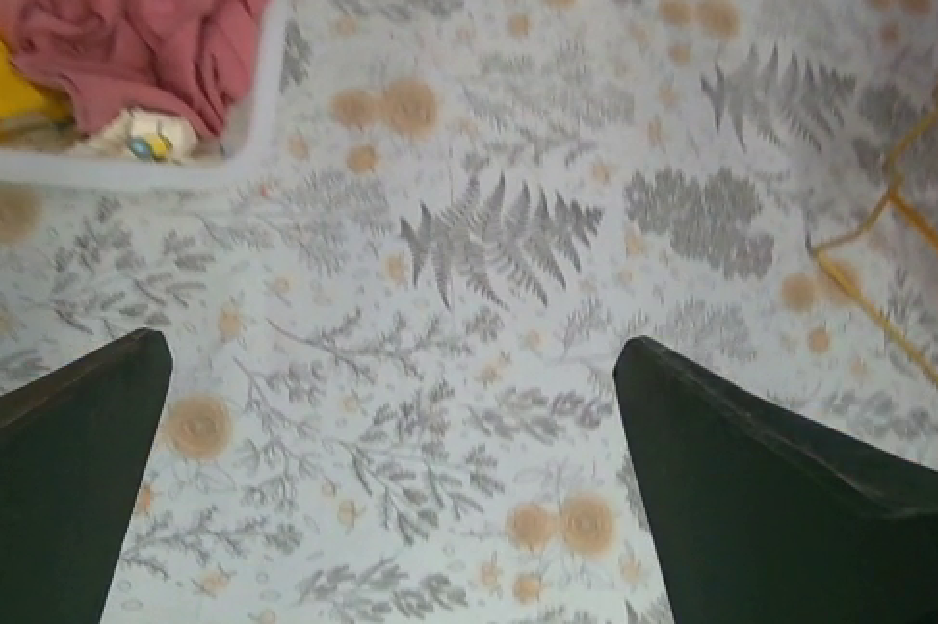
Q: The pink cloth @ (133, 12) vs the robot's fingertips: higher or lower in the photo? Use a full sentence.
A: In the photo, the pink cloth @ (133, 12) appears higher than the robot's fingertips.
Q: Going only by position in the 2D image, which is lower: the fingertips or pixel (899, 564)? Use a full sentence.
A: Pixel (899, 564) is lower in the 2D image.
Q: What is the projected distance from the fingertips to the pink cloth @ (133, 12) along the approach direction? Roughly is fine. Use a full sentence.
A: Projected onto the approach axis, the distance from the fingertips to the pink cloth @ (133, 12) comes to 0.28 m.
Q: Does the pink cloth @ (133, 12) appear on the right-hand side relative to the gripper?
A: No
